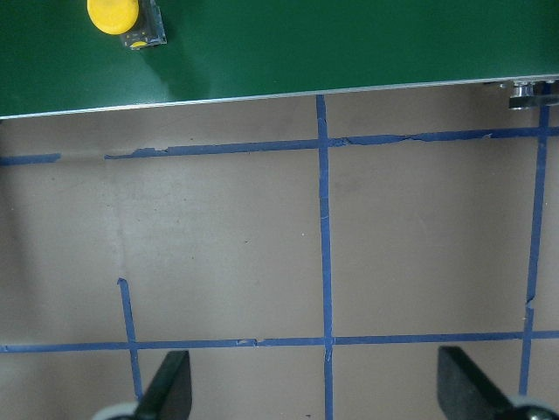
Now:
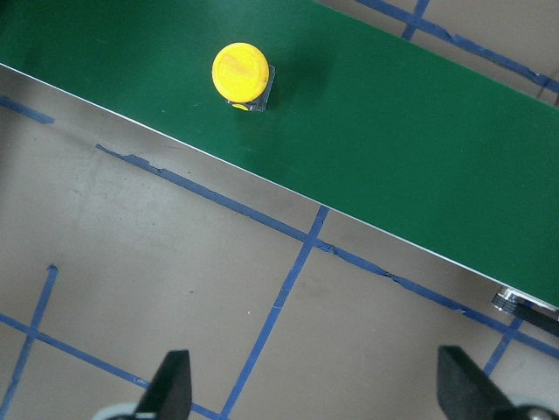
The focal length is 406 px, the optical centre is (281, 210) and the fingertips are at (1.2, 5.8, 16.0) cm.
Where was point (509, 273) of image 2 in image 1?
[514, 64]
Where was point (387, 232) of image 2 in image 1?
[384, 87]
